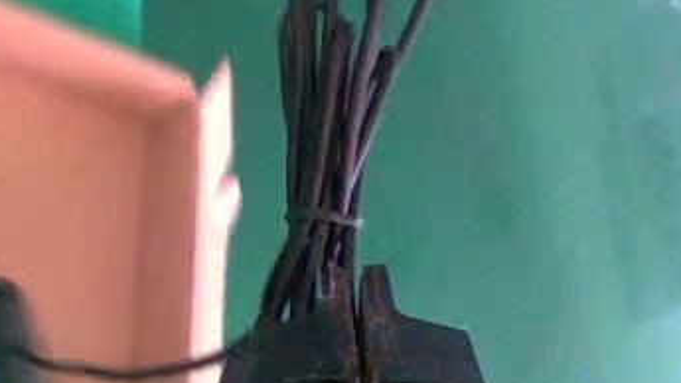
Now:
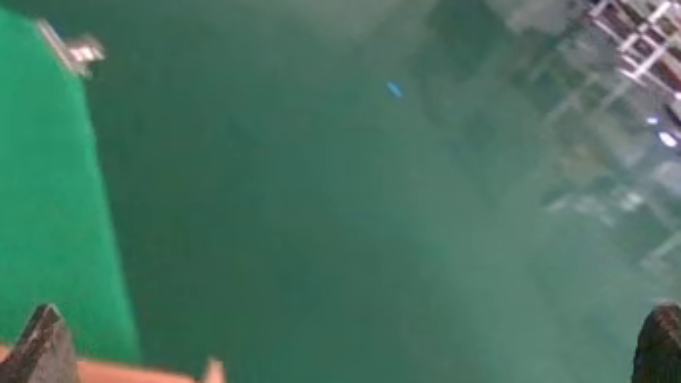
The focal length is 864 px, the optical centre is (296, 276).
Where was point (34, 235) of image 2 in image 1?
out of view
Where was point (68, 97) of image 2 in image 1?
out of view
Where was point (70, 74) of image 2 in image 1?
out of view
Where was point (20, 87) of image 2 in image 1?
out of view
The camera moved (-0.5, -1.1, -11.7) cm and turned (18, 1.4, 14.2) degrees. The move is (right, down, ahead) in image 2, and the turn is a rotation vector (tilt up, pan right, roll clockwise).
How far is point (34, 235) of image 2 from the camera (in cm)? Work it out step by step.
In image 1: out of view, so can't triangulate
Depth ≈ 69.3 cm
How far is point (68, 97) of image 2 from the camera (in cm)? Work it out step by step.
In image 1: out of view, so can't triangulate
Depth ≈ 86.4 cm
